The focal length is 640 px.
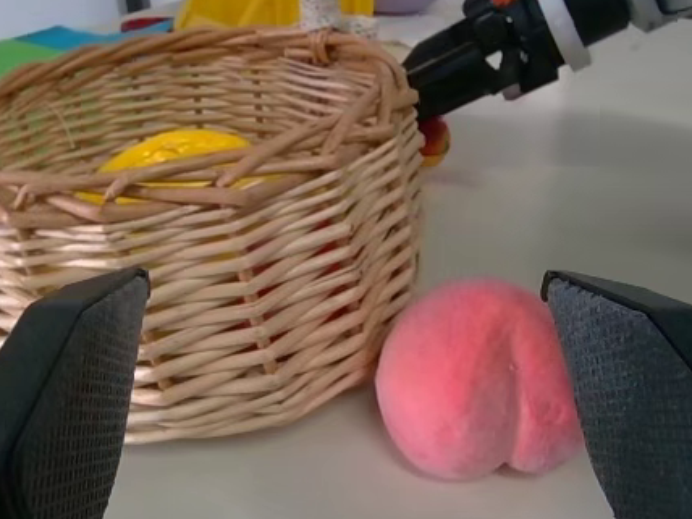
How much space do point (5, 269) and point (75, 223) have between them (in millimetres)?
33

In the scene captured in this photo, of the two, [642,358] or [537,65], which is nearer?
[642,358]

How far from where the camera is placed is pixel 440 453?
204mm

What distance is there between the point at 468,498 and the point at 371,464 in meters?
0.033

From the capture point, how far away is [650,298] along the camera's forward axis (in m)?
0.086

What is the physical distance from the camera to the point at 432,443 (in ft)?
0.667

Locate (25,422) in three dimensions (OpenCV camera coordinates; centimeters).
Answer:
(-3.1, 1.6, 6.0)

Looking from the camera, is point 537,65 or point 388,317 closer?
point 388,317

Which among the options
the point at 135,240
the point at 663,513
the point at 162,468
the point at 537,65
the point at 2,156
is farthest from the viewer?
the point at 537,65

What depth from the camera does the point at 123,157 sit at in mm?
259

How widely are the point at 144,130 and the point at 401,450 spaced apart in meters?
0.224

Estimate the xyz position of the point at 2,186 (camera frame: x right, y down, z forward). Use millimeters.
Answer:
(-102, -22, 179)

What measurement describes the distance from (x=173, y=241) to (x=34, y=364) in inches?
4.70

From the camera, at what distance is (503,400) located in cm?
19.5

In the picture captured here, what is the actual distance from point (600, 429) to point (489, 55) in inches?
10.92

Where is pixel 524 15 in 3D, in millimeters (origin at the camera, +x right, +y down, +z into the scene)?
(88, -121, 319)

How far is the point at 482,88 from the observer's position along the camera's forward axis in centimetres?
33.8

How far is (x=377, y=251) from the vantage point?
0.738ft

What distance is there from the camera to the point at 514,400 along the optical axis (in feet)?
0.642

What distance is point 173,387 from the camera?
0.205 m

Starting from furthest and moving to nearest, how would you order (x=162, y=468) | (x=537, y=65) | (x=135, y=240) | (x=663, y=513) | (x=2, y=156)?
(x=537, y=65) > (x=2, y=156) > (x=162, y=468) > (x=135, y=240) > (x=663, y=513)

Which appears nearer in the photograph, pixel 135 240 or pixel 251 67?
pixel 135 240

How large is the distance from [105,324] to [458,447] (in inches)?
5.72
